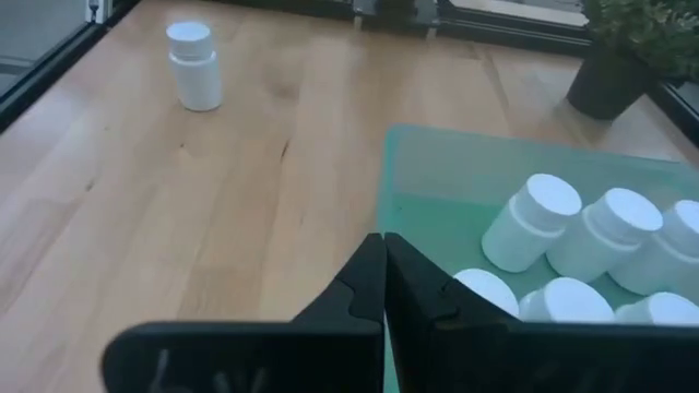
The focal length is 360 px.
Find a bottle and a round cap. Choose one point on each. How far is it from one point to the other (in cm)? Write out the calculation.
Bottle: pixel (535, 216), depth ≈ 22.8 cm
Round cap: pixel (482, 282), depth ≈ 17.6 cm
Gap across the image ≈ 6.1 cm
Depth gap = 22.8 - 17.6 = 5.2 cm
Total distance = sqrt(gap across the image^2 + depth gap^2) = sqrt(6.1^2 + 5.2^2) = 8.0 cm
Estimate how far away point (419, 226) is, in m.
0.286
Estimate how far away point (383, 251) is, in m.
0.091
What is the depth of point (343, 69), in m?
0.429
